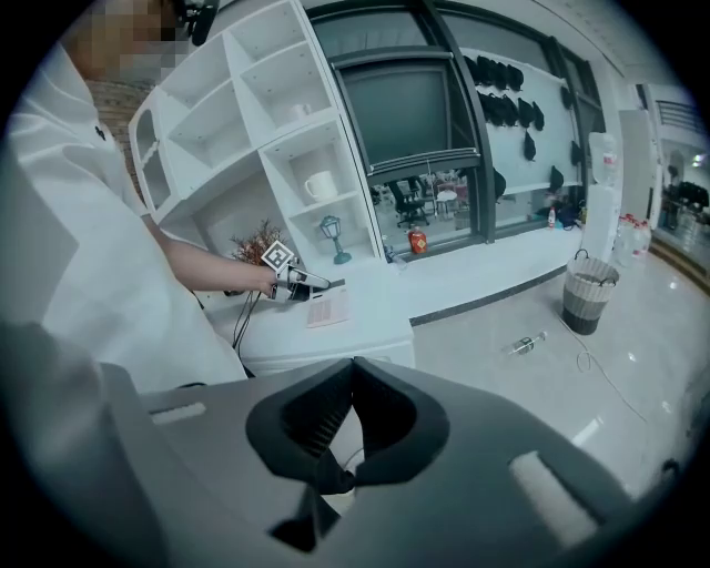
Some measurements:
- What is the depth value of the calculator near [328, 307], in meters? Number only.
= 0.419
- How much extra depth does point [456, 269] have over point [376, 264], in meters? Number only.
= 0.482
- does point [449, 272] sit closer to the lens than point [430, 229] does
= Yes
